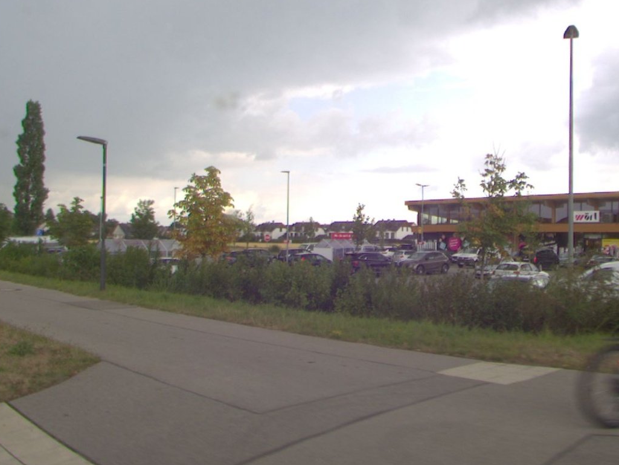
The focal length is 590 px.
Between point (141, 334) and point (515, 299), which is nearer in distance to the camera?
point (141, 334)

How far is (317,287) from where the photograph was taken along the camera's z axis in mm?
14636

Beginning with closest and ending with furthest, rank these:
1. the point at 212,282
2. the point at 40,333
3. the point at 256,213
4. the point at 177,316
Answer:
the point at 40,333
the point at 177,316
the point at 212,282
the point at 256,213

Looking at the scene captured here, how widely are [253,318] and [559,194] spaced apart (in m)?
70.1

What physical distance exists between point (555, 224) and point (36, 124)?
62.2m

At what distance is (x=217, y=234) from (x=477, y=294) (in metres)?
13.5

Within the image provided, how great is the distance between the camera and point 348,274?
16306 mm

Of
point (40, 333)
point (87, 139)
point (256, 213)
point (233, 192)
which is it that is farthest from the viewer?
point (256, 213)

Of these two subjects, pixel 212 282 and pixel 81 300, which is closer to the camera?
pixel 81 300

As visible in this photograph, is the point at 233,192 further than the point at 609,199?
No

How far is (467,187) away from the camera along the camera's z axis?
13.5m

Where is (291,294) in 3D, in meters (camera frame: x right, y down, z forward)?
(-0.39, 1.44, 14.42)

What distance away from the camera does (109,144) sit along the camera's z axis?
16.8 meters

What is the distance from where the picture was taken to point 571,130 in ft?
52.0

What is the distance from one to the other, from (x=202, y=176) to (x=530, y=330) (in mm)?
15906

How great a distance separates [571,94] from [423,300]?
7.35m

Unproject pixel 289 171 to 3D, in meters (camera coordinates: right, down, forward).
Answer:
(-1.63, -5.16, 52.49)

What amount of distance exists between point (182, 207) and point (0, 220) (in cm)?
2914

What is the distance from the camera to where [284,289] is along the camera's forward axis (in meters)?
14.7

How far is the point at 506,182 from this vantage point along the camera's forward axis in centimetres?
1400

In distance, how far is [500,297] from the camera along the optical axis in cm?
1186

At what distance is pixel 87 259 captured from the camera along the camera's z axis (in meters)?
26.7

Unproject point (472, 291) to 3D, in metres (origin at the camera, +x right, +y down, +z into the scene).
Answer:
(3.20, 1.11, 11.35)
